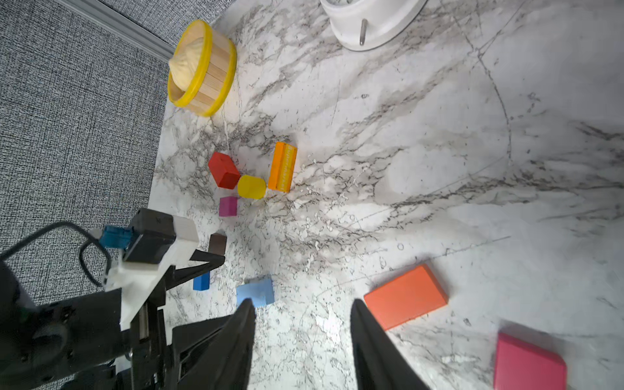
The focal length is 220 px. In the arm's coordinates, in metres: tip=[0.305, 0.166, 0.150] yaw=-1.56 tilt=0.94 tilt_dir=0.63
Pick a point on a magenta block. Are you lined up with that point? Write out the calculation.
Magenta block: pixel (228, 202)
Where the gripper would land if it went straight down: (389, 280)
Gap right in the picture ≈ -0.245 m
Gap up in the picture ≈ 0.094 m
Picture right, in the arm's axes = (cos(yaw), sin(yaw)) = (cos(-1.56), sin(-1.56)) = (0.011, -1.000)
Picture up, in the arm's axes = (-sin(yaw), cos(yaw)) = (1.000, 0.011)
Move = gap right × picture right + gap up × picture up = -0.245 × (0.011, -1.000) + 0.094 × (1.000, 0.011) = (0.091, 0.246) m
Goal = tip + move = (0.305, 0.166) + (0.091, 0.246) = (0.396, 0.412) m
Distance to move = √(0.091² + 0.246²) = 0.262 m
Lined up (within 0.02 m)? 0.262 ≥ 0.02, so no
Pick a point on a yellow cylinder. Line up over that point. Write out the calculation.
Yellow cylinder: pixel (252, 186)
Where the gripper would land if it went straight down: (389, 280)
Gap right in the picture ≈ -0.172 m
Gap up in the picture ≈ 0.104 m
Picture right, in the arm's axes = (cos(yaw), sin(yaw)) = (cos(-1.56), sin(-1.56)) = (0.011, -1.000)
Picture up, in the arm's axes = (-sin(yaw), cos(yaw)) = (1.000, 0.011)
Move = gap right × picture right + gap up × picture up = -0.172 × (0.011, -1.000) + 0.104 × (1.000, 0.011) = (0.102, 0.173) m
Goal = tip + move = (0.305, 0.166) + (0.102, 0.173) = (0.407, 0.339) m
Distance to move = √(0.102² + 0.173²) = 0.201 m
Lined up before moving (within 0.02 m)? 0.201 ≥ 0.02, so no
